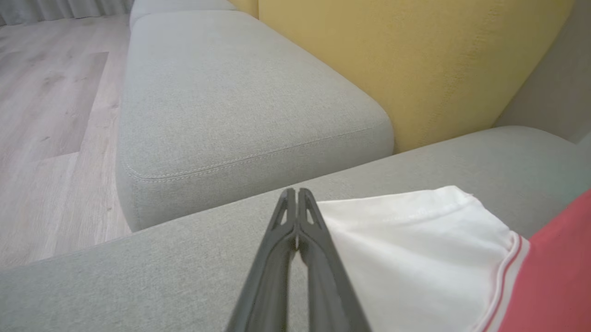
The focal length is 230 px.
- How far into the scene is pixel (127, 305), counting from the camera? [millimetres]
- Somewhere near 174 mm.
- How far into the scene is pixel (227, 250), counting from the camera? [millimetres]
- Somewhere near 215 mm.
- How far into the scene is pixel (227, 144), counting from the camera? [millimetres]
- Somewhere near 368 mm.
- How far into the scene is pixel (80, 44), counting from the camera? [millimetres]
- Somewhere near 1658 mm.
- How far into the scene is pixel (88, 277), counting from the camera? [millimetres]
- Somewhere near 192 mm.
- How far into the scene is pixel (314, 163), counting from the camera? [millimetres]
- Somewhere near 420 mm.
